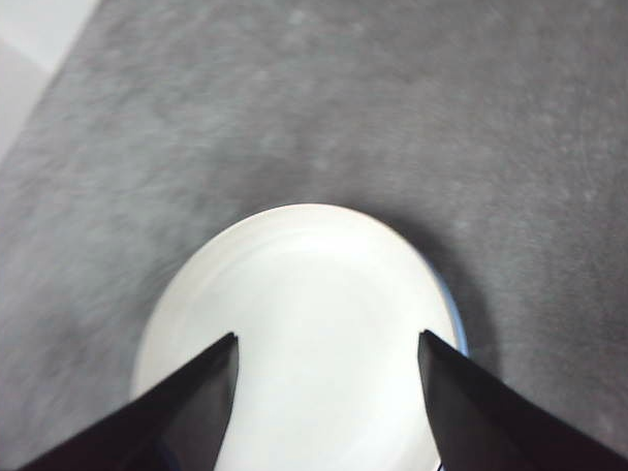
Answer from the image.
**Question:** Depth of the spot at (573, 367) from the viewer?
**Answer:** About 22.0 cm.

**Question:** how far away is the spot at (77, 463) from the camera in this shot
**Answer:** About 6.9 cm.

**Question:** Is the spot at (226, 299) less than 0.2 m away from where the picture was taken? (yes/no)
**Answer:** No.

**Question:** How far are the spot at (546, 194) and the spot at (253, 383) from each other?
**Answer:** About 21.2 cm.

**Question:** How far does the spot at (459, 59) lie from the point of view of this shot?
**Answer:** About 33.6 cm.

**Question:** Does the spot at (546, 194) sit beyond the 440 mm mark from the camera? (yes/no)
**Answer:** No.

